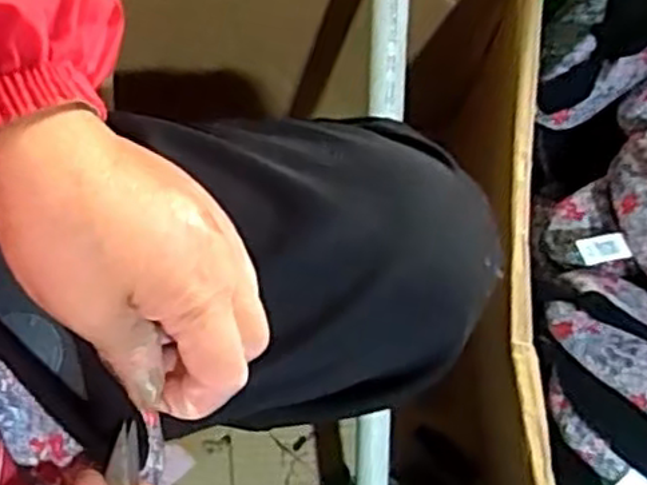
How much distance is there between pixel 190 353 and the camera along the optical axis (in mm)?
312

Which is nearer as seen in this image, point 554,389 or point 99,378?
point 99,378

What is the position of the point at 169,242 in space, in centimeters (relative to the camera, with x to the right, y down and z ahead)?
(-5.3, 0.0, 29.7)

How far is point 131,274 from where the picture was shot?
29.0 centimetres

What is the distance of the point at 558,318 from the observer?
2.180 ft

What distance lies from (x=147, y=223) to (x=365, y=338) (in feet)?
0.467

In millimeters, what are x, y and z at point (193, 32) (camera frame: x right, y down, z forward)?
(-110, -175, 730)

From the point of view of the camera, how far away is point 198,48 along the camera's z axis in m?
0.745

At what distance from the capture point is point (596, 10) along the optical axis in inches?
30.60

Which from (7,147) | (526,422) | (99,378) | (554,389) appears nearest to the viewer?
(7,147)

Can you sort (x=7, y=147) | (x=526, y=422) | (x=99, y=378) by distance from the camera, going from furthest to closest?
(x=526, y=422) > (x=99, y=378) > (x=7, y=147)

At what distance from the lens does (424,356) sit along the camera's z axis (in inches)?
17.05

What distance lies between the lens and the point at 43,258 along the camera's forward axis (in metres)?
0.286

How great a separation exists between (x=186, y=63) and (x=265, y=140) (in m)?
0.372

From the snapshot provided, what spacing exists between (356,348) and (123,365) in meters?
0.120

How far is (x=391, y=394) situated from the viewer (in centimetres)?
45.6

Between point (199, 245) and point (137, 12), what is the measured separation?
457 mm

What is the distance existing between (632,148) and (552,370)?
0.172 meters

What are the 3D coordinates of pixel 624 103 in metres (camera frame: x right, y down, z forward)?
(0.231, -0.108, 0.757)

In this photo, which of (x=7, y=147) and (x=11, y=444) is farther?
(x=11, y=444)

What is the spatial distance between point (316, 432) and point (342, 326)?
0.436 metres

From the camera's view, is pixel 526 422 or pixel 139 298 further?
pixel 526 422

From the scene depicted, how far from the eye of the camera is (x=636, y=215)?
668 millimetres
